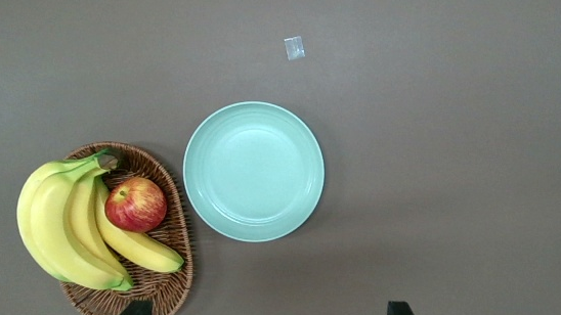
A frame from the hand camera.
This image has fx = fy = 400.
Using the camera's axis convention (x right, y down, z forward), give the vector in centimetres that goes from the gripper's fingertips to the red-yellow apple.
(-19.8, -0.2, 35.3)
